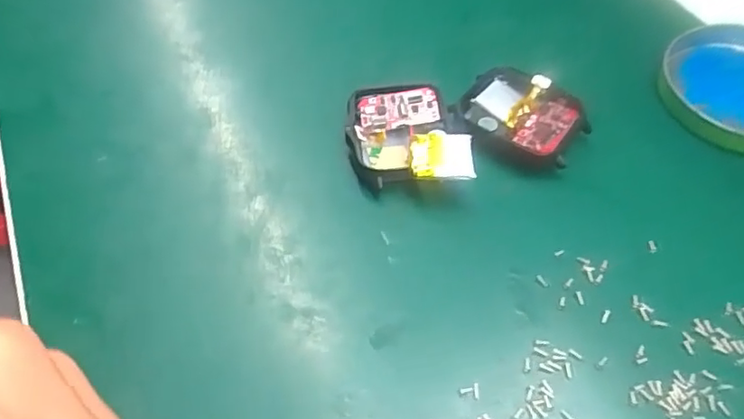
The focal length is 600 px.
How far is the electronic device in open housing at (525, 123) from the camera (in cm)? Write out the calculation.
Endpoints: (463, 95), (565, 167)
Physical span ≈ 4.8 cm
Span in pixels = √((565 − 463)² + (167 − 95)²) = 125 px
Distance from the camera = focal length × physical span / span in pixels = 600 × 4.8 / 125 = 23.0 cm
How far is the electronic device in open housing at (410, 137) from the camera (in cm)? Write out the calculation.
Endpoints: (345, 134), (470, 134)
Physical span ≈ 4.6 cm
Span in pixels = 470 − 345 = 125 px
Distance from the camera = focal length × physical span / span in pixels = 600 × 4.6 / 125 = 22.1 cm
